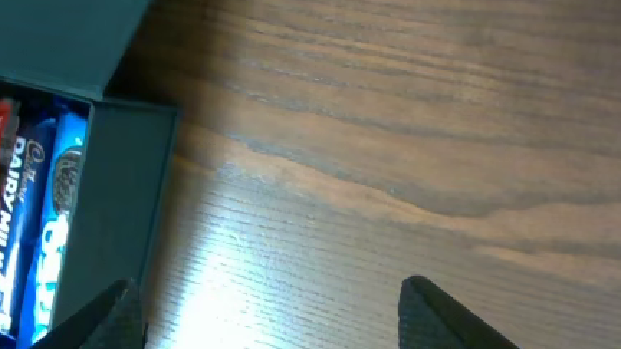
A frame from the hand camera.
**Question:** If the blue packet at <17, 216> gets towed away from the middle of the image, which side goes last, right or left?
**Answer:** Right

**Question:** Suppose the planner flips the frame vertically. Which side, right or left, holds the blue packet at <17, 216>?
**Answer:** Left

